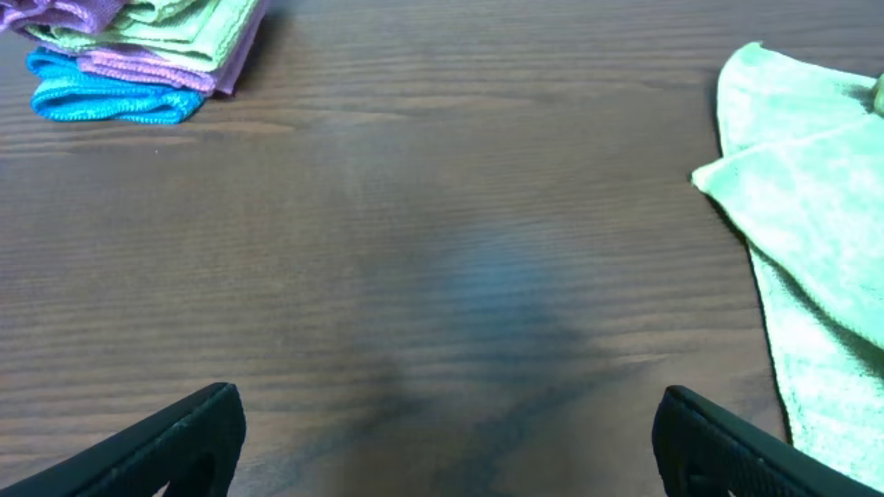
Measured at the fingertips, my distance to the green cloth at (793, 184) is 26.3 centimeters.
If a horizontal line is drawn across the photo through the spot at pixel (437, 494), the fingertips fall above it.
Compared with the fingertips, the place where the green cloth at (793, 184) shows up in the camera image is higher.
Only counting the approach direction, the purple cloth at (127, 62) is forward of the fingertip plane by 20.7 centimeters.
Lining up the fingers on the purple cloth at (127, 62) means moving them 18.4 centimeters left and 5.7 centimeters up.
